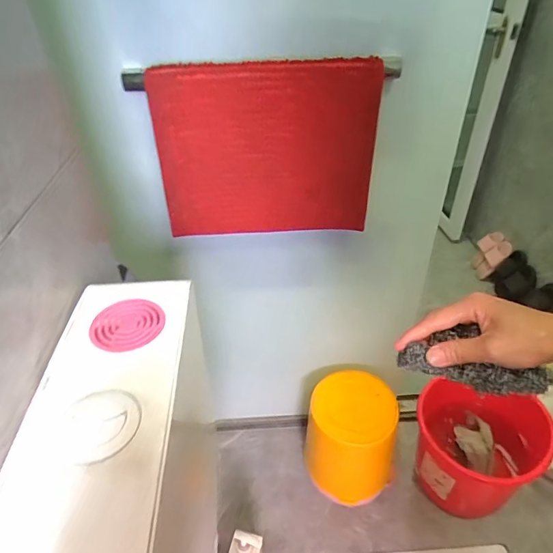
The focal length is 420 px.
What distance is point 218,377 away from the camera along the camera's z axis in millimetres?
1301

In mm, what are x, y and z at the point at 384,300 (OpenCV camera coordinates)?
(301, 65, 1175)

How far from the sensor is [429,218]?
3.400 feet

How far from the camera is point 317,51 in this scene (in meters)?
0.853

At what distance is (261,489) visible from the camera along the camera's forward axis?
1.269m

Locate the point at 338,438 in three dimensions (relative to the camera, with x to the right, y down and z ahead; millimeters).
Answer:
(153, 402, 1048)

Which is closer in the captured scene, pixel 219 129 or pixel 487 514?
pixel 219 129

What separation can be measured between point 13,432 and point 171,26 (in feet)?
3.332

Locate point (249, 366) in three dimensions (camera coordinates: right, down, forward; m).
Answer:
(-0.083, 0.278, 1.302)

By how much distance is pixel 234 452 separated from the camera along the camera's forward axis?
4.377 ft

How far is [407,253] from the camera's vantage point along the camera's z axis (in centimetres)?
107.5

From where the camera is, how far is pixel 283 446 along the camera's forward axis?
4.496ft

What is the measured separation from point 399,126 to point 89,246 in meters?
0.716

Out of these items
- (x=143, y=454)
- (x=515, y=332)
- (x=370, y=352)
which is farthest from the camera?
(x=370, y=352)

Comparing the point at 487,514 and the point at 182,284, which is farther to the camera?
the point at 487,514

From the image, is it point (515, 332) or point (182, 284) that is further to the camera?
point (182, 284)

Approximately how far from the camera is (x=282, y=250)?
103.5 cm

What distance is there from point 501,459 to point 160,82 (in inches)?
48.32

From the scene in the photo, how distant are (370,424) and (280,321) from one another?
0.365m

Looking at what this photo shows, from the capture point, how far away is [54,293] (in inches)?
14.99

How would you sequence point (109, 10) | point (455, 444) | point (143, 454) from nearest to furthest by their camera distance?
point (143, 454) → point (109, 10) → point (455, 444)

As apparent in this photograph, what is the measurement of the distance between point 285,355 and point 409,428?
0.465 meters

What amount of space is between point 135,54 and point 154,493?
3.992 ft
